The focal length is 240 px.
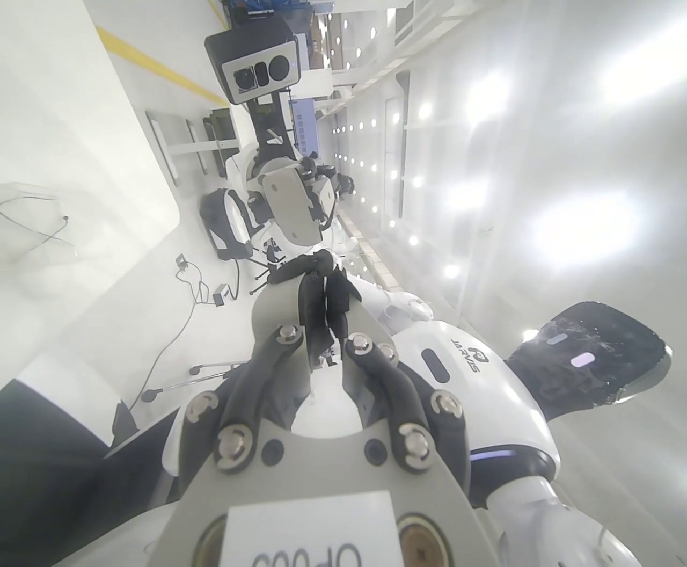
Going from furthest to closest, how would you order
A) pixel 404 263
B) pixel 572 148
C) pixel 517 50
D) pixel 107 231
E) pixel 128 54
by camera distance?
pixel 404 263 > pixel 517 50 > pixel 572 148 > pixel 128 54 > pixel 107 231

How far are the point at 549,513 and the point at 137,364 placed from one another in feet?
5.367

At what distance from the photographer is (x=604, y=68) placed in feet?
9.059

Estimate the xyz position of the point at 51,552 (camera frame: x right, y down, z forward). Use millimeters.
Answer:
(-523, 506, 447)

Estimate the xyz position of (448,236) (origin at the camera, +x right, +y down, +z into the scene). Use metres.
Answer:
(2.525, -0.964, 5.101)

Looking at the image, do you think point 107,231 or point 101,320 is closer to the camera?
point 107,231

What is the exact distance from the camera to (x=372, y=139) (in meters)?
6.586

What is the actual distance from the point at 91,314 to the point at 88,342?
4.93 inches

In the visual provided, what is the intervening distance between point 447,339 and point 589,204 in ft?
13.758

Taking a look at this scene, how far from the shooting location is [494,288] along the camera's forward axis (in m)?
4.392

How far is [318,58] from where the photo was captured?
5476mm

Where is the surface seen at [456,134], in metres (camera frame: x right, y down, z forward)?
(2.379, -2.778, 4.523)

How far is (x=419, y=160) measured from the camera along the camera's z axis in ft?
17.821

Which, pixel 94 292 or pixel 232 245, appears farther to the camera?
pixel 232 245

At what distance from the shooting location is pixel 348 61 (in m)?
5.928

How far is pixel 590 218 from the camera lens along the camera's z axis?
3.069m

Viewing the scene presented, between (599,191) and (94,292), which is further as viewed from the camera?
(599,191)

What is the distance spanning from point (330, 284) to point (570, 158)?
183.52 inches

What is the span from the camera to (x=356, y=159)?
23.018 ft

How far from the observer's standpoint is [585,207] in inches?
121.84

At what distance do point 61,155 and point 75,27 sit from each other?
264 mm

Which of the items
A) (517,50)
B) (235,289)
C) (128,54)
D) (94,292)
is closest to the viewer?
(94,292)

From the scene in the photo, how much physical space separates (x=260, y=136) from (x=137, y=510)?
808 millimetres
